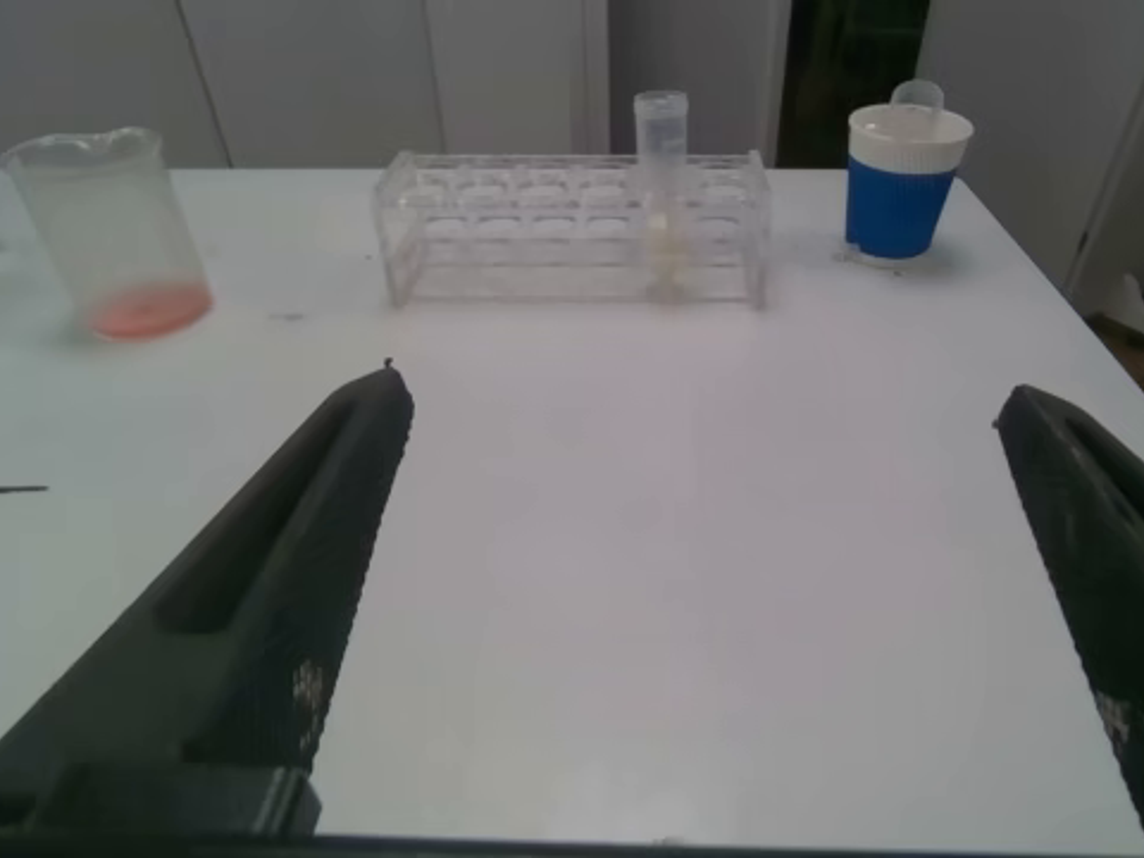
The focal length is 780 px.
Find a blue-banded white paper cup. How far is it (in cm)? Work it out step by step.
Location: (909, 139)
Endpoints: (906, 259), (911, 83)
Size in pixels = √((911 - 906)² + (259 - 83)²) = 176 px
Physical size ≈ 11.4 cm
Depth = focal length · physical size / size in pixels = 780 · 11.4 / 176 = 50.5 cm
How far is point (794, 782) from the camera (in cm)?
25.5
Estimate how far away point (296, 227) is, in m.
0.591
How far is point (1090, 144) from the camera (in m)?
1.458
